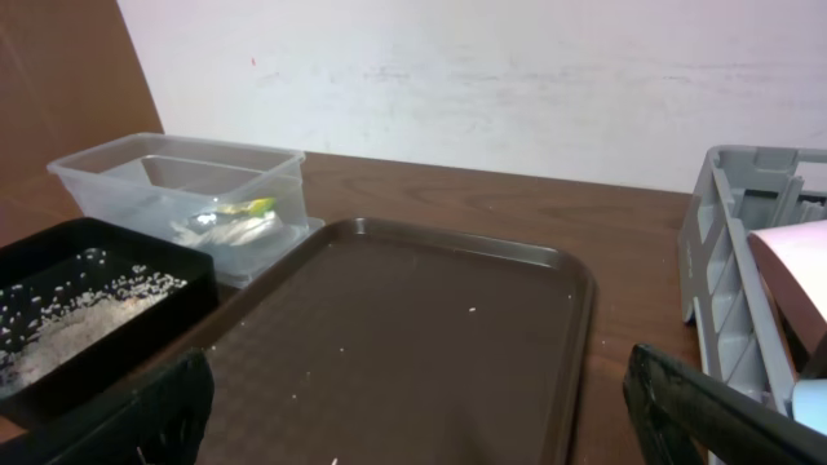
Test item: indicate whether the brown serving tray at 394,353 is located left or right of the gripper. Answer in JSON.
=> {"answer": "left"}
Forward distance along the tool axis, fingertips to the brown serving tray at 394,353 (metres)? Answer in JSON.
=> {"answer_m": 0.188}
